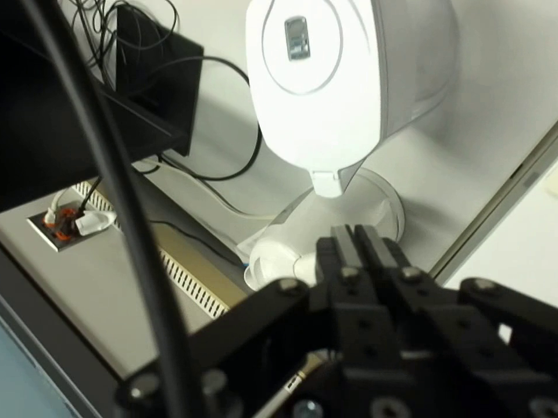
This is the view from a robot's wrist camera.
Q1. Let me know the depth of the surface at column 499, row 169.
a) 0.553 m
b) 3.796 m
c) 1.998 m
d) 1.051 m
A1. a

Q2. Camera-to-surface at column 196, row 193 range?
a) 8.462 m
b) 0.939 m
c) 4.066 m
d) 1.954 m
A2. b

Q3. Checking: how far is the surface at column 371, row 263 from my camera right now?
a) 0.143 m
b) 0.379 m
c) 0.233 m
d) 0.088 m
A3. a

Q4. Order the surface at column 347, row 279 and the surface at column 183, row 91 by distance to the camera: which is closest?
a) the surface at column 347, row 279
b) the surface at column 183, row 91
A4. a

